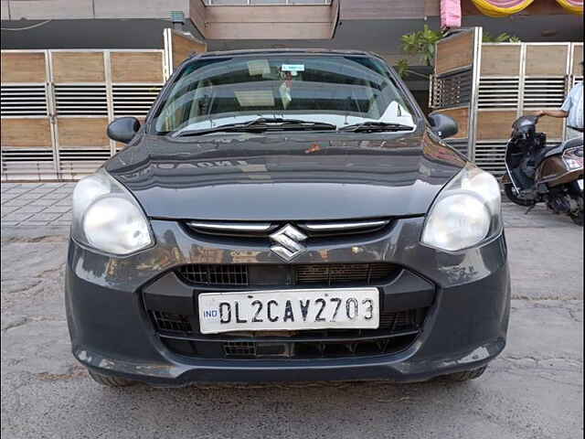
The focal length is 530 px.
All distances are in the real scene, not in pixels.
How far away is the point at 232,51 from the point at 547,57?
5427 millimetres

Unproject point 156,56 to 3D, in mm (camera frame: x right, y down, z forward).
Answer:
(-1878, -2257, 7285)

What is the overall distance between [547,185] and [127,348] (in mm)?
4372

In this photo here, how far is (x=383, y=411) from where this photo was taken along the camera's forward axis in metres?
1.92

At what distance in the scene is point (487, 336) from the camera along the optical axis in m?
1.67

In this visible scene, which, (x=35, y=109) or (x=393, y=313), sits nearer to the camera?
(x=393, y=313)

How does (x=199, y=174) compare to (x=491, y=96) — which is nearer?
(x=199, y=174)

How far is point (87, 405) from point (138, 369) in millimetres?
538

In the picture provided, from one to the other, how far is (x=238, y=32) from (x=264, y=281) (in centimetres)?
698

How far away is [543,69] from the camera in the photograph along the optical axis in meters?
6.89

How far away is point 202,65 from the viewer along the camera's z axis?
2.98 meters

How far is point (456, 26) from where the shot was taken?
7.41 meters

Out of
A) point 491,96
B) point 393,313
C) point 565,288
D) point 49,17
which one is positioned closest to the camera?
point 393,313

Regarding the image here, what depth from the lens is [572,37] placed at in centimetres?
1006

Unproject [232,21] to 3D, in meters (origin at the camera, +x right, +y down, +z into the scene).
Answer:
(-0.88, -2.91, 7.75)

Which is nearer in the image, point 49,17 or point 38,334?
point 38,334

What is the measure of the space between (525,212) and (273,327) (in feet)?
15.2

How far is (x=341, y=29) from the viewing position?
317 inches

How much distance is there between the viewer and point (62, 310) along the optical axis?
2.93 meters

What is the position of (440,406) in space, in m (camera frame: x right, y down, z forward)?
(0.55, 0.69, 1.96)

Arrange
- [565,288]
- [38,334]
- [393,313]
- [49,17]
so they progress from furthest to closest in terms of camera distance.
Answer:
[49,17]
[565,288]
[38,334]
[393,313]

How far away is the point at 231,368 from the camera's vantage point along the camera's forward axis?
1.57 meters

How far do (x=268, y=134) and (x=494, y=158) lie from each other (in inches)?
219
